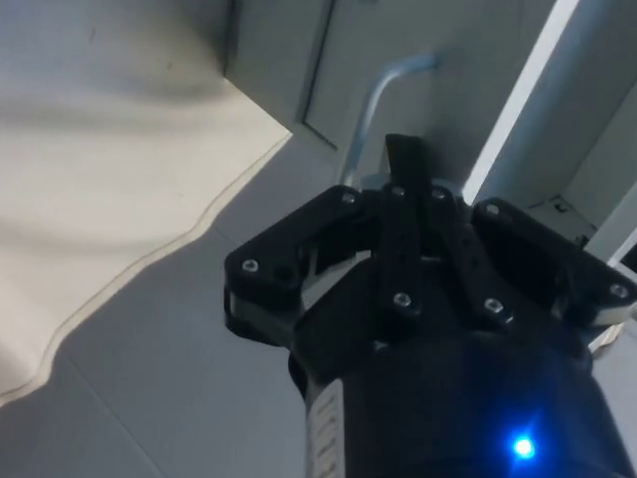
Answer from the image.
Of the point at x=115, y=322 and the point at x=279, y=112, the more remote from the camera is the point at x=115, y=322.
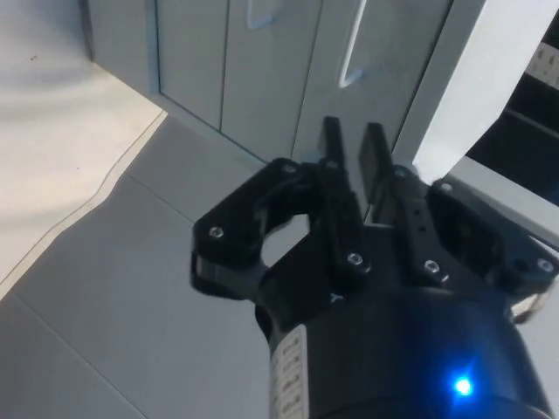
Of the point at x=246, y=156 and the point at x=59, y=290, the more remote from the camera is the point at x=59, y=290.
